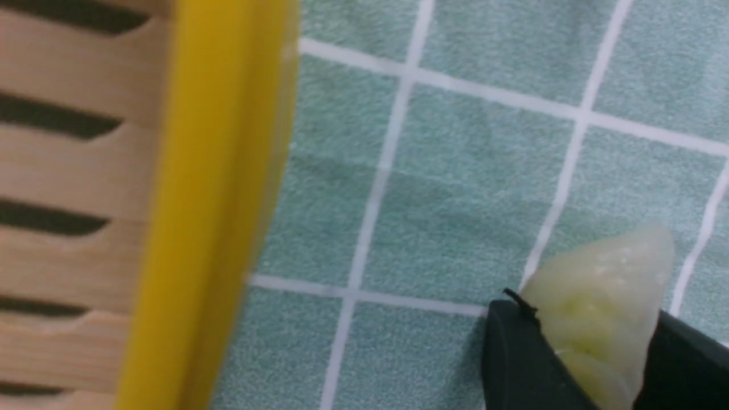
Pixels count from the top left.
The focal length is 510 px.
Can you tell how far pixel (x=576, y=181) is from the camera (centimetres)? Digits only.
11.4
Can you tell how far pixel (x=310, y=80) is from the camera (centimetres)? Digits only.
10.0
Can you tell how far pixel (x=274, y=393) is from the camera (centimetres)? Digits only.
11.6
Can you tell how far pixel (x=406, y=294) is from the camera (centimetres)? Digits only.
11.4
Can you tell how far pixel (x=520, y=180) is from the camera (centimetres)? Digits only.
11.2
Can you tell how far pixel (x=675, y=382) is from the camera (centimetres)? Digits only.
9.2
